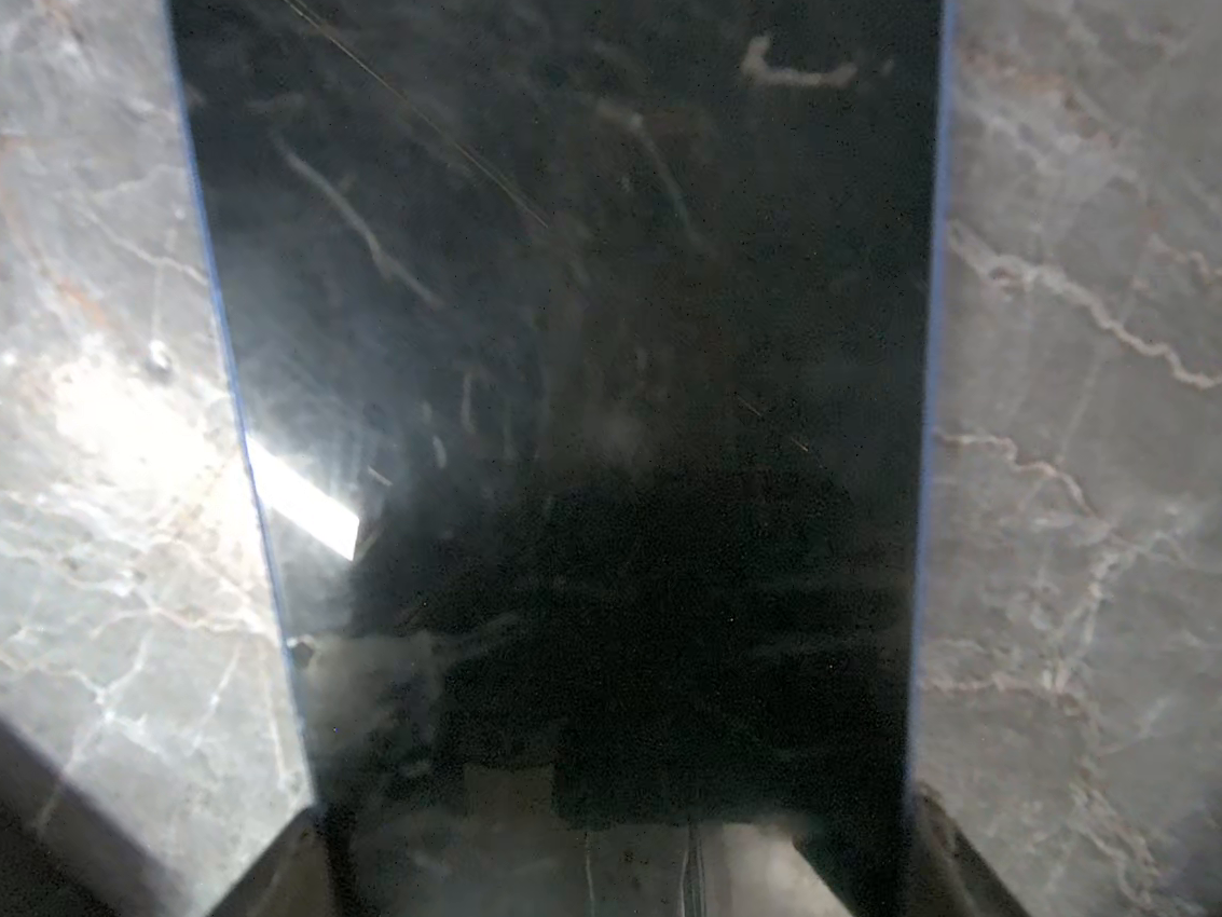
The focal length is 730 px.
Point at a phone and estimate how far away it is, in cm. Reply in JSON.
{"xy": [558, 58], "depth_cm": 7.0}
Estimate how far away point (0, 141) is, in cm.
7.8
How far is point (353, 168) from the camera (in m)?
0.07
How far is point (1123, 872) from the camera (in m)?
0.10
